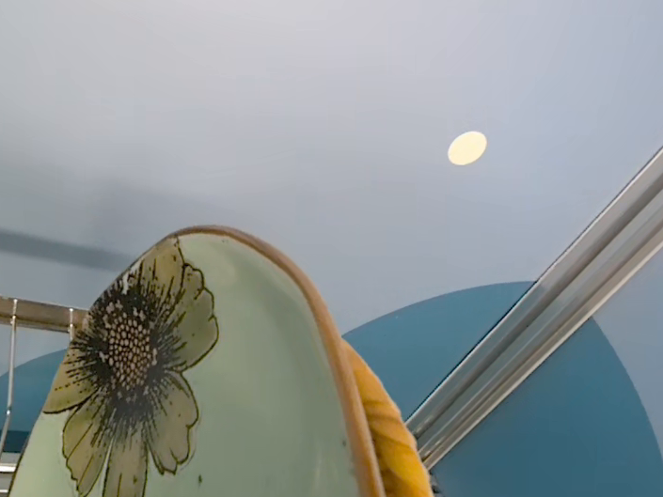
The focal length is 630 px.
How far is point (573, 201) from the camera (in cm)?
47.0
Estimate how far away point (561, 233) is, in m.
0.492
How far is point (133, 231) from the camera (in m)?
0.398
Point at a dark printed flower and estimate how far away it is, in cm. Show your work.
Location: (145, 337)
Edge pixels: (91, 492), (187, 262)
Size in the image = √((187 - 91)² + (492 - 262)²) = 249 px
Physical size ≈ 8.0 cm
Distance = focal length × physical size / size in the image = 630 × 8.0 / 249 = 20.2 cm
